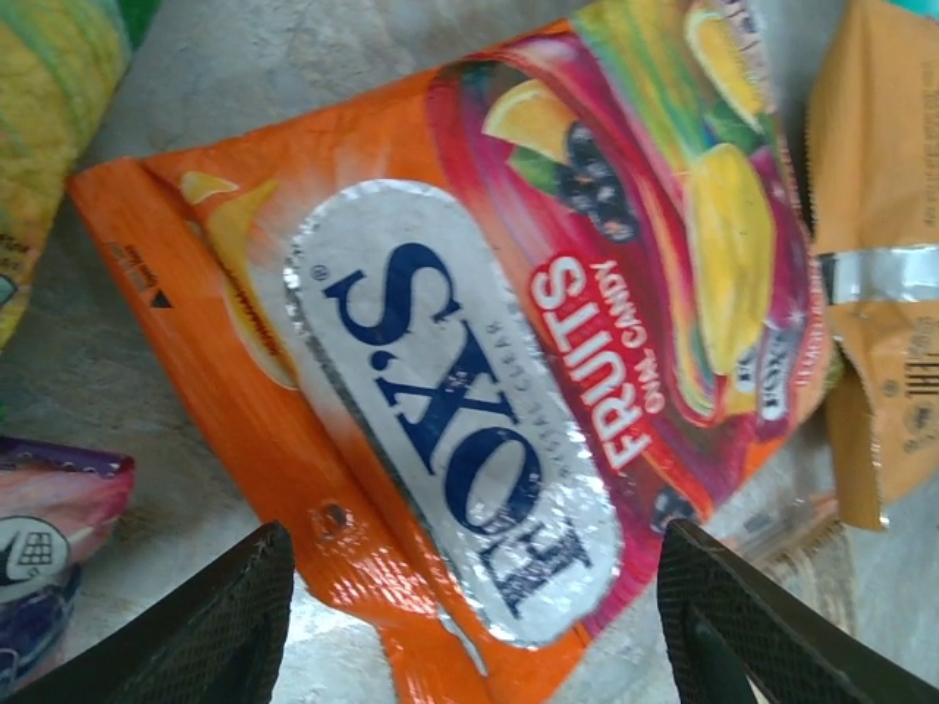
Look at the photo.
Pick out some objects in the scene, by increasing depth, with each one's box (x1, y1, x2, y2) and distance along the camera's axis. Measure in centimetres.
- yellow green plastic packet: [0, 0, 160, 351]; 7.2 cm
- purple plastic wrapper: [0, 437, 134, 698]; 7.9 cm
- orange candy bag: [70, 0, 832, 704]; 10.2 cm
- brown wrapper: [808, 0, 939, 529]; 16.9 cm

